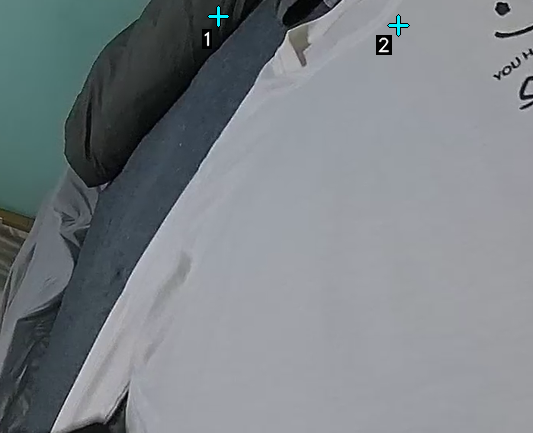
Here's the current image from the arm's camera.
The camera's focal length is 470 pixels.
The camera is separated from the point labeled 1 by 78.9 cm.
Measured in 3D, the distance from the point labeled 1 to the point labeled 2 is 61.3 cm.
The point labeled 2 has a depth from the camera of 25.4 cm.
